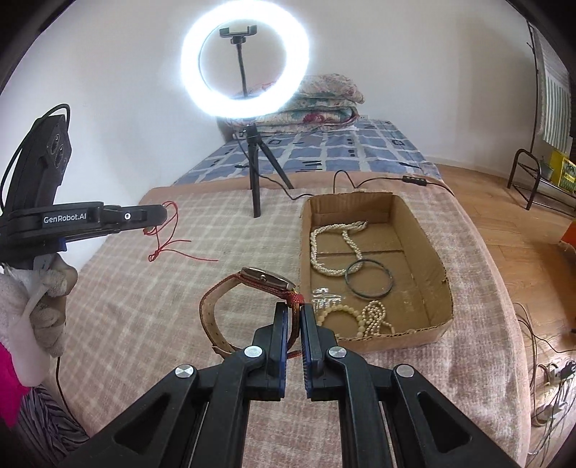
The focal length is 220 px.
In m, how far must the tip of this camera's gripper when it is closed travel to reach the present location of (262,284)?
0.025

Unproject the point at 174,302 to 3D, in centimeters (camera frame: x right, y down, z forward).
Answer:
(-18.9, 8.5, 32.1)

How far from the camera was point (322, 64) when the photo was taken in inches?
44.05

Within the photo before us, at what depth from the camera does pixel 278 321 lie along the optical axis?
101 mm

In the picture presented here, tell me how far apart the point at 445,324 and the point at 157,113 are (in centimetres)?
103.1

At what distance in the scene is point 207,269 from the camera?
0.369 metres

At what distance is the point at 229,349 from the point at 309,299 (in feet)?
0.522

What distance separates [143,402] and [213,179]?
76.2 cm

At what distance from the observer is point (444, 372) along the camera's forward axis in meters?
0.187

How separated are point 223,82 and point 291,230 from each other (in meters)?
1.237

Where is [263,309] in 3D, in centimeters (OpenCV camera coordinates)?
(-3.6, 8.0, 29.4)

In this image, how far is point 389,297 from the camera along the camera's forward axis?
27.0 centimetres

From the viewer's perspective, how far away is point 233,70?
43.10 inches

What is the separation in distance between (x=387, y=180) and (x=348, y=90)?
2.137 feet

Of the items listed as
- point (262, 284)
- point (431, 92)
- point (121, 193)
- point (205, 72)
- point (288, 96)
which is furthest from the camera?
point (431, 92)

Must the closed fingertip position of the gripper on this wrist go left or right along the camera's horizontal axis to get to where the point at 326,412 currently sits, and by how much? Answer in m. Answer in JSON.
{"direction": "right", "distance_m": 0.037}

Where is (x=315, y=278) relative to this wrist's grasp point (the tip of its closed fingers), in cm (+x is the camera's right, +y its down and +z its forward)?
(3.5, 0.3, 18.8)

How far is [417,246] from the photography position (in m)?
0.286

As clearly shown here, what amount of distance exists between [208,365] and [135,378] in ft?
0.425

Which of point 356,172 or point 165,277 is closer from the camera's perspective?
point 165,277

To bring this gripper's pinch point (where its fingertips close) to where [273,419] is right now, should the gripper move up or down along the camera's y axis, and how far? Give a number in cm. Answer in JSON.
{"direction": "down", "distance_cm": 14.4}

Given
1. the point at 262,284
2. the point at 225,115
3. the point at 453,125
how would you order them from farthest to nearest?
the point at 453,125 → the point at 225,115 → the point at 262,284

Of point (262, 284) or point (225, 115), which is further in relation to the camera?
point (225, 115)

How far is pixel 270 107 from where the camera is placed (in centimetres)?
36.1

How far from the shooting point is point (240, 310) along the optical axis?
29.8 centimetres

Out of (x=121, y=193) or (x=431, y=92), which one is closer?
(x=121, y=193)

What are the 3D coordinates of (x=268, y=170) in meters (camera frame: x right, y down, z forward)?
(-0.071, -0.263, 0.697)
